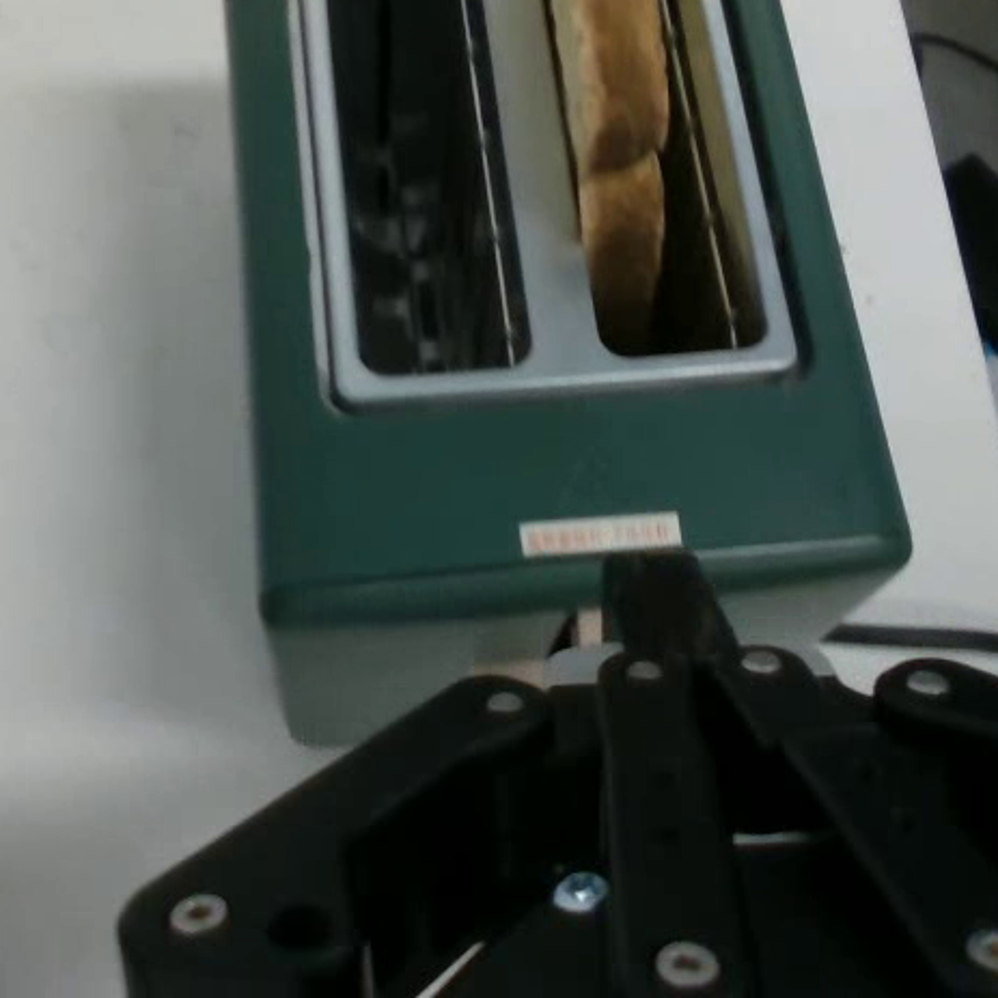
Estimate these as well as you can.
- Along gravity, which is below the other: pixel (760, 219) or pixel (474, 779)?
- pixel (760, 219)
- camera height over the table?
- around 37.8 cm
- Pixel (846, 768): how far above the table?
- around 25.9 cm
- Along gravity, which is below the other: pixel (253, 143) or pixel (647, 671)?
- pixel (253, 143)
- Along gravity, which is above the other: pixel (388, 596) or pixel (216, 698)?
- pixel (388, 596)
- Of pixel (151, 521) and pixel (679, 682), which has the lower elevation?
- pixel (151, 521)
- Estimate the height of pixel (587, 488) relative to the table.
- around 15.4 cm
